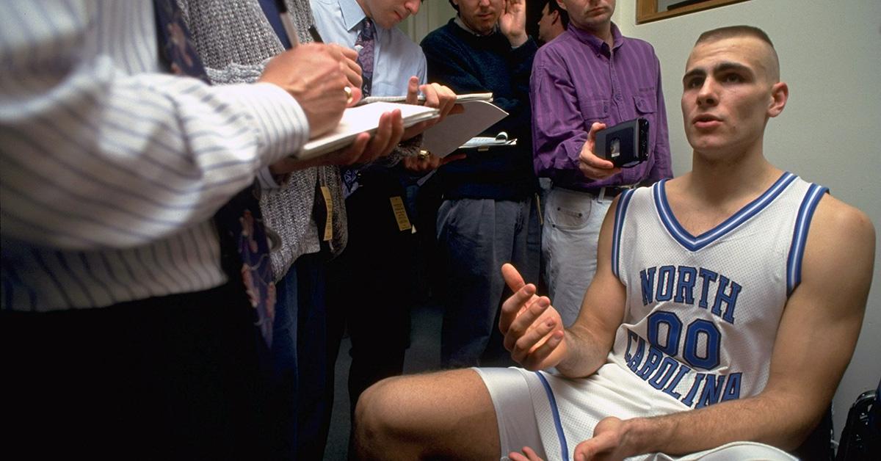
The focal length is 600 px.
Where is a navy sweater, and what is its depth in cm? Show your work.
Location: (507, 93)
Edge pixels: (453, 20), (504, 199)
Size in pixels = sqrt((504 - 453)^2 + (199 - 20)^2) = 186 px
Actual size ≈ 58.7 cm
Distance = focal length * actual size / size in pixels = 600 * 58.7 / 186 = 189.4 cm
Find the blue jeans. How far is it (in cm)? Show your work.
Location: (481, 268)
Edge pixels: (454, 365), (499, 201)
Size in pixels = sqrt((499 - 454)^2 + (365 - 201)^2) = 170 px
Actual size ≈ 53.9 cm
Distance = focal length * actual size / size in pixels = 600 * 53.9 / 170 = 190.2 cm
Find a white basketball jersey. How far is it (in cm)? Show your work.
Location: (708, 291)
Edge pixels: (646, 391), (787, 172)
Size in pixels = sqrt((787 - 646)^2 + (391 - 172)^2) = 260 px
Actual size ≈ 53.6 cm
Distance = focal length * actual size / size in pixels = 600 * 53.6 / 260 = 123.7 cm
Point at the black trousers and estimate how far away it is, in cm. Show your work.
Location: (373, 283)
Edge pixels: (353, 409), (379, 168)
Size in pixels = sqrt((379 - 353)^2 + (409 - 168)^2) = 242 px
Actual size ≈ 66.5 cm
Distance = focal length * actual size / size in pixels = 600 * 66.5 / 242 = 164.9 cm
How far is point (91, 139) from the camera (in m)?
0.633
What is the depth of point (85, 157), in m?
0.633
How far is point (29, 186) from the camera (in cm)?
62.4
